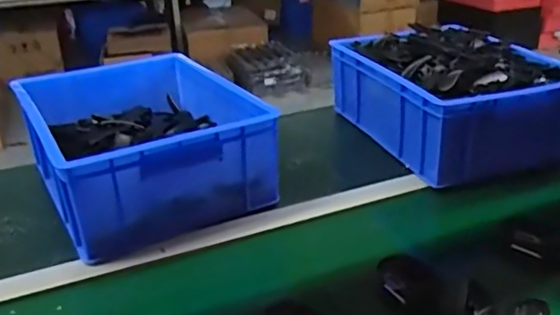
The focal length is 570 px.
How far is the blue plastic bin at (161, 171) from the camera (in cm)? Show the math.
Edge pixels: (46, 188), (278, 110)
Actual size ≈ 39.0 cm
Apparent size = √((278 − 46)² + (188 − 110)²) = 245 px
Distance = focal length × actual size / apparent size = 570 × 39.0 / 245 = 90.7 cm
